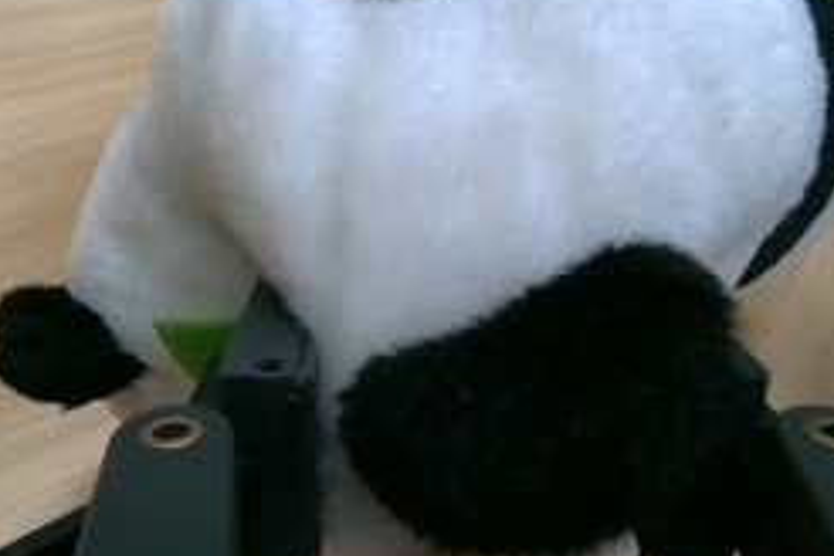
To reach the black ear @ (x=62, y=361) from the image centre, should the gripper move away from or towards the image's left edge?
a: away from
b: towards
b: towards
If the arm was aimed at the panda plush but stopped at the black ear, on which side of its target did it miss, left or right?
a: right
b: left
b: left
